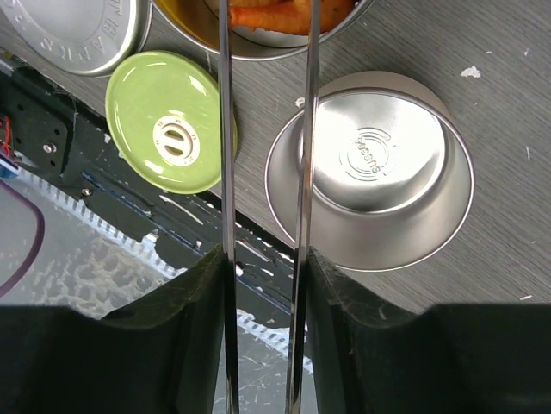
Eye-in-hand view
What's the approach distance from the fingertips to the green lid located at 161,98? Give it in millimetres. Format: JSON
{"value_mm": 151}
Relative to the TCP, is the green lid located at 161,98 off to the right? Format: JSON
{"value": false}
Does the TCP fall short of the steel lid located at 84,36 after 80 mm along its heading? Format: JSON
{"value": true}
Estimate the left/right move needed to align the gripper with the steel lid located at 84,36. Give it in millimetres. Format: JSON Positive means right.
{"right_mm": -136}
